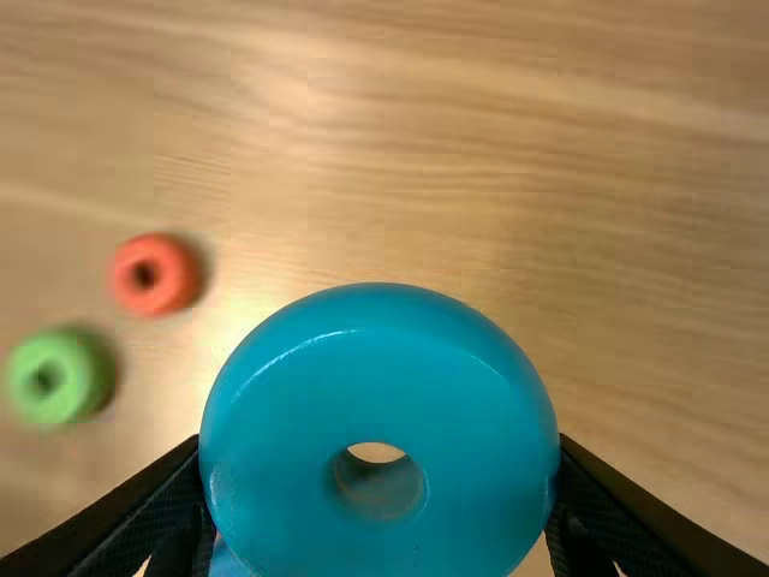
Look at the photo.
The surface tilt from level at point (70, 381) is 1°.
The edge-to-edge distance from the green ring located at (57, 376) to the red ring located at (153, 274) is 3.4 cm.
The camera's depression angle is 84°.
